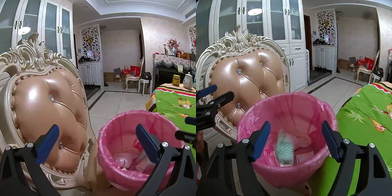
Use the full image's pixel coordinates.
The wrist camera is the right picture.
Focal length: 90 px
the spot at pixel 260,105 camera distance	27.7 cm
the spot at pixel 354,102 distance from lens	29.4 cm
the spot at pixel 307,28 distance from lens	250.1 cm
camera range gap the spot at pixel 315,96 over the spot at pixel 356,115	158.1 cm
spatial distance the spot at pixel 260,105 to the spot at pixel 307,28	332.5 cm
nearest to cam (the spot at pixel 257,105|the spot at pixel 259,60)	The spot at pixel 257,105
the spot at pixel 259,60 to the spot at pixel 257,105 straight line	23.1 cm
